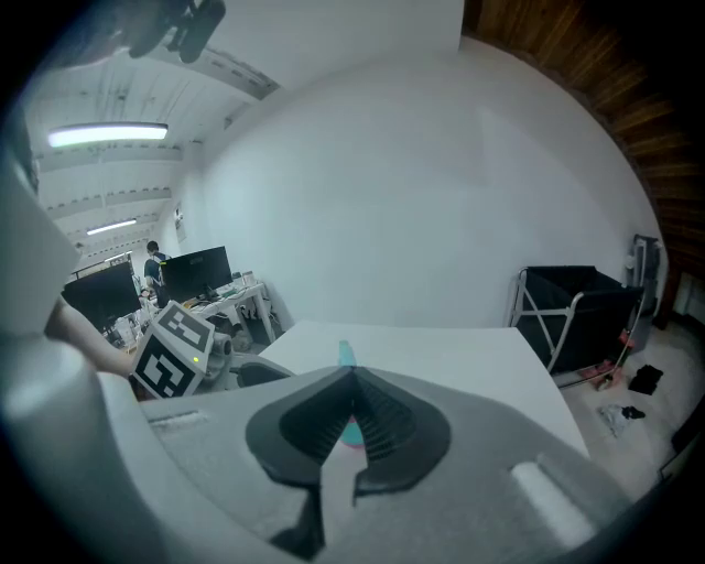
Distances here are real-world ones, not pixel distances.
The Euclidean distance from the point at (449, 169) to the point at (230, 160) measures 2.14 m.
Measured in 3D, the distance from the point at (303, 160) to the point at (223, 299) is 1.32 m.
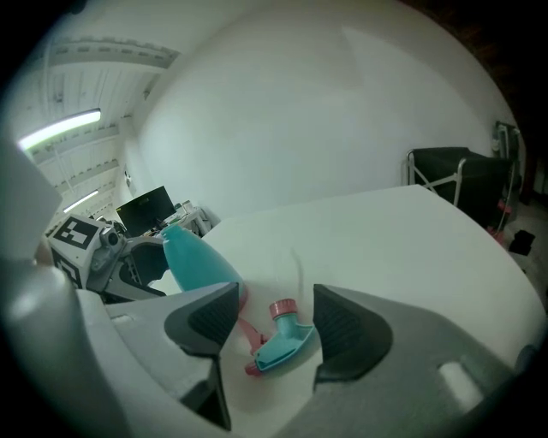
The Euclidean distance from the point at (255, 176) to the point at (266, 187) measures 0.15 m.
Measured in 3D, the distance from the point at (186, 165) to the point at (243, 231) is 1.52 m.
